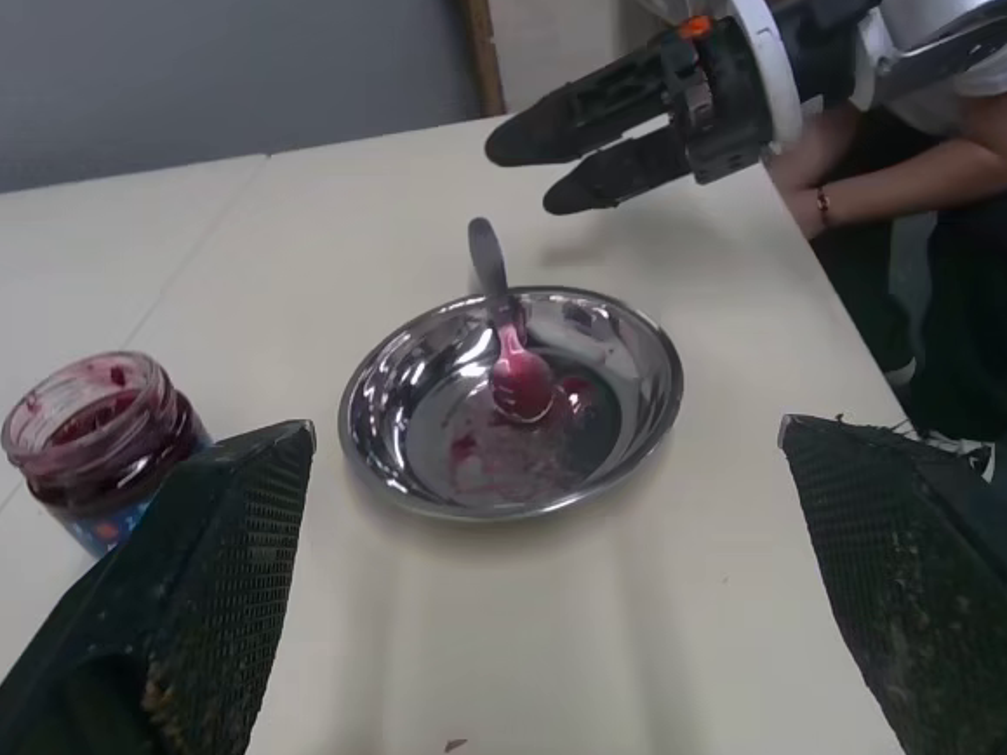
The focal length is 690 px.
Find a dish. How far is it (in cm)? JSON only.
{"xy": [635, 397], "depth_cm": 28.3}
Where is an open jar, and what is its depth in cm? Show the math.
Pixel: (94, 439)
Edges: (39, 501), (165, 375)
Apparent size = √((165 - 39)² + (501 - 375)²) = 178 px
Physical size ≈ 5.6 cm
Distance = focal length · physical size / apparent size = 690 · 5.6 / 178 = 21.7 cm
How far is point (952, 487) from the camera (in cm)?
6.9
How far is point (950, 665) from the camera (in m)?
0.067
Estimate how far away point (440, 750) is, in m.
0.201
